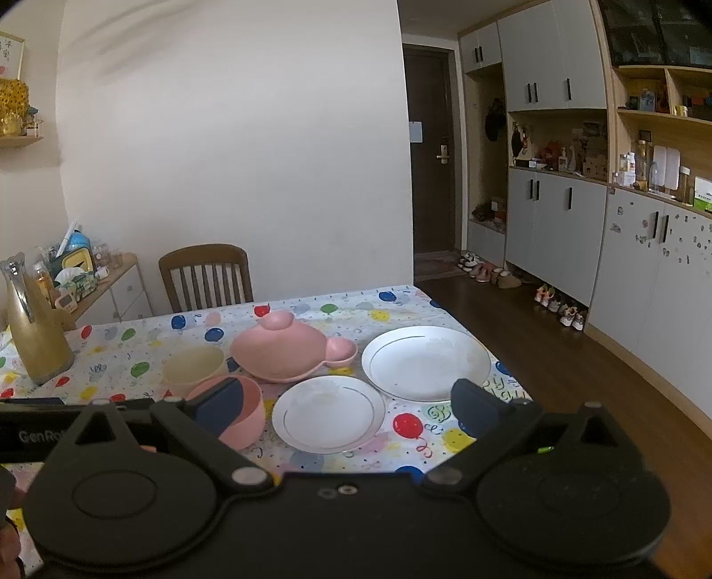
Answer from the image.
Q: what is distance of the spot at x=442, y=282 to the camera
Answer in a sentence.
A: The spot at x=442, y=282 has a depth from the camera of 2.72 m.
Q: Work out how far the small plate located at x=329, y=413 is from the spot at x=488, y=73. Answer in a sentence.
A: The 3D distance between the small plate located at x=329, y=413 and the spot at x=488, y=73 comes to 3.16 m.
Q: checking depth order, the spot at x=455, y=306 or the small plate located at x=329, y=413 nearer the camera? Answer in a sentence.
A: Of the spot at x=455, y=306 and the small plate located at x=329, y=413, the lower depth value goes to the small plate located at x=329, y=413.
Q: How far into the scene is the spot at x=88, y=318, counting from the camera? Answer in a sentence.
A: From the look of it, the spot at x=88, y=318 is 0.83 m from the camera.
Q: Can you tell me which is farther away, the spot at x=440, y=102 or the spot at x=363, y=261? Answer in a sentence.
A: Of the pair the spot at x=440, y=102 and the spot at x=363, y=261, the one farther out is the spot at x=440, y=102.
